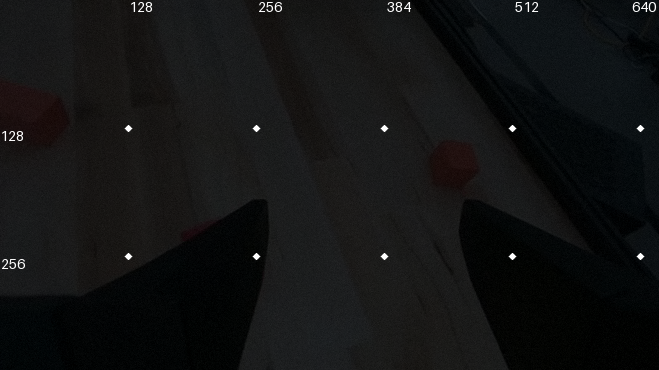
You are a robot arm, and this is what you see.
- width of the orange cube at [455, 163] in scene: 4.2 centimeters.
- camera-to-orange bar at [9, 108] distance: 28.4 centimeters.
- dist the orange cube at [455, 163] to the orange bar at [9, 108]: 34.6 centimeters.
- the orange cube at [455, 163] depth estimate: 34.7 centimeters.
